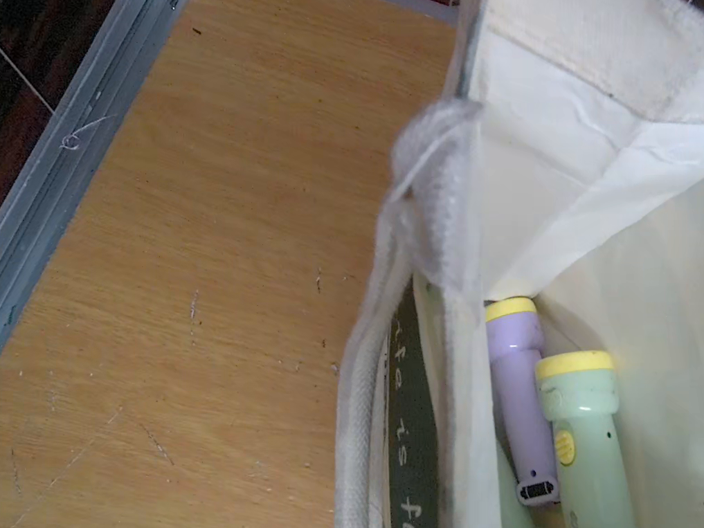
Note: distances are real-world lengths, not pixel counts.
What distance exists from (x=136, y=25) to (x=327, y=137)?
190 mm

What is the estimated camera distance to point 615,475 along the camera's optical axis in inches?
7.39

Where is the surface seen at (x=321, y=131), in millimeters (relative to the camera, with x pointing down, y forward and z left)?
(-98, 393, 20)

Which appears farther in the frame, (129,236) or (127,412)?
(129,236)

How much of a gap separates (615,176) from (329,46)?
341 millimetres

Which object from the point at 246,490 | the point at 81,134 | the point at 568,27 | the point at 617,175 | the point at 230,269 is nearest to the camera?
the point at 568,27

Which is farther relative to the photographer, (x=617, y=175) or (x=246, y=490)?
(x=246, y=490)

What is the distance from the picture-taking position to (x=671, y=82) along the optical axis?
0.104m

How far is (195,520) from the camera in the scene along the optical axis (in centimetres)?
29.4

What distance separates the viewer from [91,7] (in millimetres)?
451

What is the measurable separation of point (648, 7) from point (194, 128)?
0.348m

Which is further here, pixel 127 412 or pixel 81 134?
pixel 81 134

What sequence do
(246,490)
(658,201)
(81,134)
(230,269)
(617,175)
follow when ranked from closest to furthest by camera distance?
(617,175) < (658,201) < (246,490) < (230,269) < (81,134)

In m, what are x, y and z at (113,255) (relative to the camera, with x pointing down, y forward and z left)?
(-0.004, 0.355, 0.158)

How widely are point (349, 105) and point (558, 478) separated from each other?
12.23 inches

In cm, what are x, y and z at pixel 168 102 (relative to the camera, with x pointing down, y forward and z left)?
(-11.5, 40.1, 13.6)

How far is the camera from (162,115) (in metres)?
0.396

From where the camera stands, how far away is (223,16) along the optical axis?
43.2 centimetres

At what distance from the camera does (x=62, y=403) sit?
0.321 meters

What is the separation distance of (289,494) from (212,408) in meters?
0.072

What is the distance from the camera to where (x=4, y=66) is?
0.391 meters

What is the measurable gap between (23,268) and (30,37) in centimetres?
16.1

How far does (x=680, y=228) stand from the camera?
0.499ft
